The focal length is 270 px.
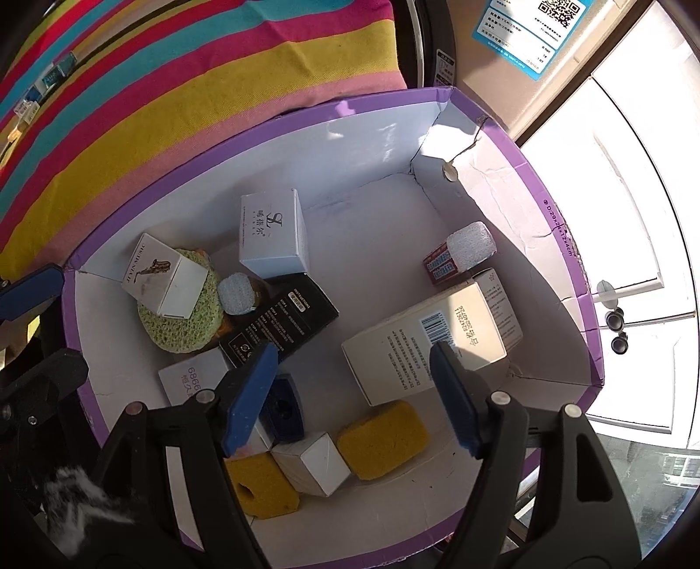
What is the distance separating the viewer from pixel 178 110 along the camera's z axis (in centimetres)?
9.3

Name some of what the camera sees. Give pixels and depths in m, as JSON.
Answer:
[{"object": "white SL box", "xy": [271, 232], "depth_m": 0.143}, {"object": "red-white pack", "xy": [455, 254], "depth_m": 0.180}, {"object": "green round sponge", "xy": [184, 328], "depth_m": 0.162}, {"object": "black carton", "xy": [280, 324], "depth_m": 0.176}, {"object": "white music box", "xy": [164, 280], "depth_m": 0.129}, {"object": "small dark blue box", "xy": [285, 407], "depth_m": 0.181}]

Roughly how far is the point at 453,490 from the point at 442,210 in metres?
0.234

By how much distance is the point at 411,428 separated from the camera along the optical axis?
180mm

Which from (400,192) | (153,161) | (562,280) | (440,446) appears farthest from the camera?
(400,192)

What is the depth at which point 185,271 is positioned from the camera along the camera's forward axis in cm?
14.2

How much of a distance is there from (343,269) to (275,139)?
123mm

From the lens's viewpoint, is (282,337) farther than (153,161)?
Yes

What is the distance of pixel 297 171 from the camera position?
0.178 meters

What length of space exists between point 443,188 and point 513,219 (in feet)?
0.245

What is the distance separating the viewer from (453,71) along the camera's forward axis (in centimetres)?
19.7

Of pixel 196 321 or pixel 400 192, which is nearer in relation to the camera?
pixel 196 321

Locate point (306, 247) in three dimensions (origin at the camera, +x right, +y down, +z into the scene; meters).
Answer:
(-0.037, -0.017, 0.201)

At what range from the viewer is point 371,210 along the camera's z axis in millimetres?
241

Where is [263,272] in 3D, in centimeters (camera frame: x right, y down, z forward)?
(-6.0, 0.1, 16.7)

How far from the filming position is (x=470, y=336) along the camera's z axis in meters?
0.144

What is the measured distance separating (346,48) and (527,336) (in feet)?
0.815

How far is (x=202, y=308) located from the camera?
0.548ft
